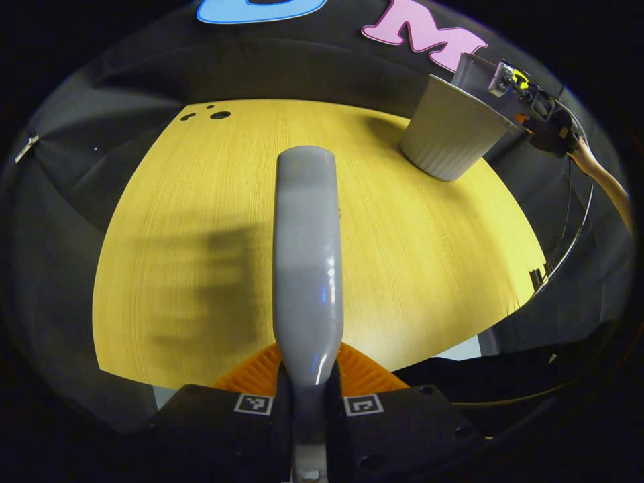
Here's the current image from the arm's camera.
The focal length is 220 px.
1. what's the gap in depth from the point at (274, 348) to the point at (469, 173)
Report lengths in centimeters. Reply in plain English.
Relative to the point at (274, 348), the point at (469, 173) is further back by 39.8 centimeters.
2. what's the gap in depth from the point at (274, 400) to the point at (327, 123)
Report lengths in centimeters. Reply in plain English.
Relative to the point at (274, 400), the point at (327, 123) is further back by 39.6 centimeters.
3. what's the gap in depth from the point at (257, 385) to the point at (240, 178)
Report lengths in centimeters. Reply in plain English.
Relative to the point at (257, 385), the point at (240, 178) is further back by 24.0 centimeters.
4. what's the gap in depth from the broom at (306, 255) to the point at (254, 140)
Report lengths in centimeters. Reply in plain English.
Relative to the broom at (306, 255), the point at (254, 140) is further back by 26.6 centimeters.
